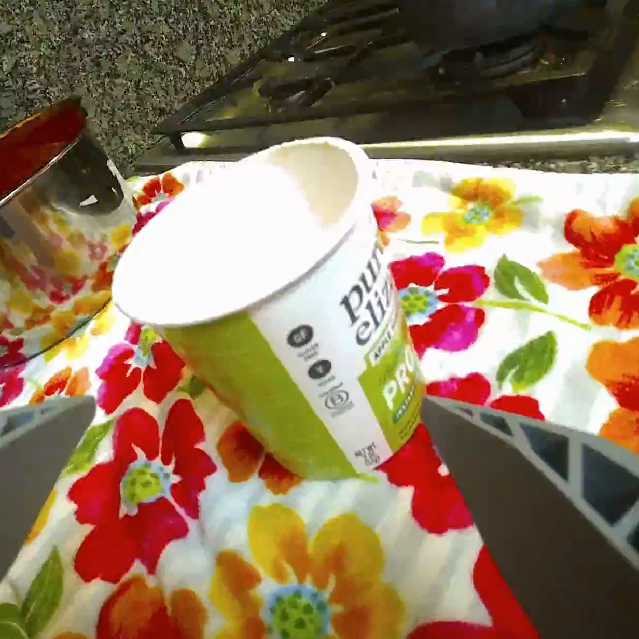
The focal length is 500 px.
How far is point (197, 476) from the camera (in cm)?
19.9
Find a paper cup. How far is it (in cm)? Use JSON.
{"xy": [290, 224], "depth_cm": 17.8}
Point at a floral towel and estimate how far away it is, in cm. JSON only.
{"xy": [203, 610], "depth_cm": 15.1}
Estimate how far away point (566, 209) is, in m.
0.218
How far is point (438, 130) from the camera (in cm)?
32.9
